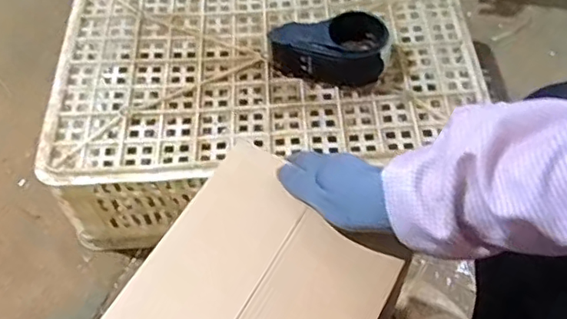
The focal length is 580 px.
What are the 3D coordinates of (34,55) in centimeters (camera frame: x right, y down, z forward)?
(-44.6, -18.7, 104.8)

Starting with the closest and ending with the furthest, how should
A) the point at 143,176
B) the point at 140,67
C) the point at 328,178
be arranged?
the point at 328,178, the point at 143,176, the point at 140,67

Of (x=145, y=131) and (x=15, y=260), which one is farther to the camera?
(x=15, y=260)

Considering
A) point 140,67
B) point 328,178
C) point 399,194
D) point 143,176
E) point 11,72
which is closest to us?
point 399,194

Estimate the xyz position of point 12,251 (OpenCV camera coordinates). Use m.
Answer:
(-0.385, 0.131, 0.835)

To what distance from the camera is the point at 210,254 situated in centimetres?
48.9

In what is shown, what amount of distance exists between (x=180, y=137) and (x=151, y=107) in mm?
61

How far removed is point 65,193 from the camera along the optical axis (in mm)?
729

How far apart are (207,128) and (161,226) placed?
6.50 inches

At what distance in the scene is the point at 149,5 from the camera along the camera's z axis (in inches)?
33.89

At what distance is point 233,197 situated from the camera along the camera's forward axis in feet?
1.648

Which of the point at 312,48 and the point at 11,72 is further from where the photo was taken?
the point at 11,72

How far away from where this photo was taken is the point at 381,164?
0.684m

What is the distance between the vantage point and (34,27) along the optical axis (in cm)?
109.8

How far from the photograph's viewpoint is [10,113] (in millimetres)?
972

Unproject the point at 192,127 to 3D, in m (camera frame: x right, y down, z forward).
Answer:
(-0.116, -0.041, 0.745)

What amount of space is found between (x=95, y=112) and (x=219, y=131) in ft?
0.544

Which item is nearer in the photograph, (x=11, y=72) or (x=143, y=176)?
(x=143, y=176)

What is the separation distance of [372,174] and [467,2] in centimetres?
71.0

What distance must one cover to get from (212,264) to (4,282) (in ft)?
1.541

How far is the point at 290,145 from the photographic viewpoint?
2.349ft

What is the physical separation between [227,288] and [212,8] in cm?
50.7

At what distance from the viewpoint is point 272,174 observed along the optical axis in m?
0.517
